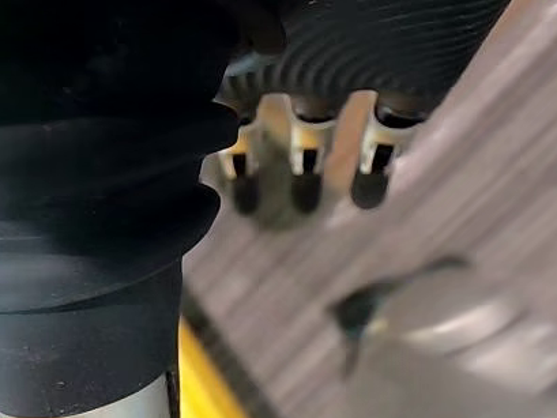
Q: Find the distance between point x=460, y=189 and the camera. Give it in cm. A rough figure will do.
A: 57
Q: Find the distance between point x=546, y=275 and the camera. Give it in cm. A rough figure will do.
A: 52
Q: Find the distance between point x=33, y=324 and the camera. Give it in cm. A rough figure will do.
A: 6
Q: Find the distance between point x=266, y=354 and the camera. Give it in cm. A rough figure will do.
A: 62
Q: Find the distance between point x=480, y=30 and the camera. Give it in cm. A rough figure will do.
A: 9
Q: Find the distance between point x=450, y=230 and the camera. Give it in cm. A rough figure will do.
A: 56
